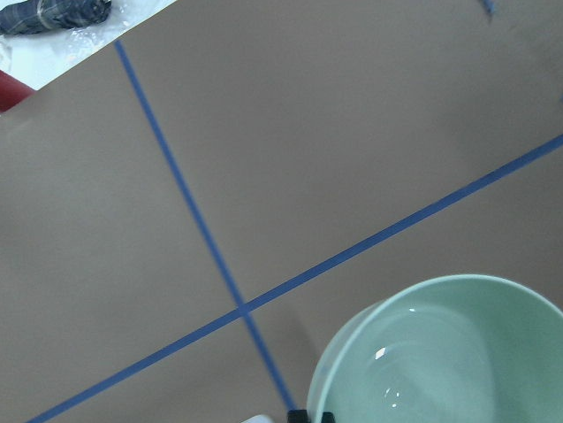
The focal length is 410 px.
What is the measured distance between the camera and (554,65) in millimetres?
410

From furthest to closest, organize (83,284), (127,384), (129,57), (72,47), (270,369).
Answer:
(72,47) → (129,57) → (83,284) → (127,384) → (270,369)

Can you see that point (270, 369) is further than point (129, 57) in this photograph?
No

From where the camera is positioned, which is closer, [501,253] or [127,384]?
[501,253]

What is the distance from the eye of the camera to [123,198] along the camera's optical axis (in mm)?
501

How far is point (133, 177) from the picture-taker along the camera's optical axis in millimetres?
503

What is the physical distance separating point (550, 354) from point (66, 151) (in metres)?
0.550

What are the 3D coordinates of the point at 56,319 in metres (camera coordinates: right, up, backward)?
(-0.270, -0.130, -0.491)

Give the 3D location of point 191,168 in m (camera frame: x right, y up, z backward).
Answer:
(-0.106, 0.051, -0.486)

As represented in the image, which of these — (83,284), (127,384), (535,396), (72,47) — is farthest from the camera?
(72,47)

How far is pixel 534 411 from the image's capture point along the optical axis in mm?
198

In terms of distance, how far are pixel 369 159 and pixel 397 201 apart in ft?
0.175

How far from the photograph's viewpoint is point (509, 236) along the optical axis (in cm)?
39.1

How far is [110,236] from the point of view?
49.5cm

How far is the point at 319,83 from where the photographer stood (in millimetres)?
468

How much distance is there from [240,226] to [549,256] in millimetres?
305

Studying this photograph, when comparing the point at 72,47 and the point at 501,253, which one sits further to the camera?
the point at 72,47

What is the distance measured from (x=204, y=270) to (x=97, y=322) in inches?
5.67

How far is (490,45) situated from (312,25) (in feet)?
0.643

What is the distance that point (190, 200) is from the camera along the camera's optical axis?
0.479m

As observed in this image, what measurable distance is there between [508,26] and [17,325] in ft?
2.158

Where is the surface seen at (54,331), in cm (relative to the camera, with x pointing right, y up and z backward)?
(-27.1, -14.3, -48.8)

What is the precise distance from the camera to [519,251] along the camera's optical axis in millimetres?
387
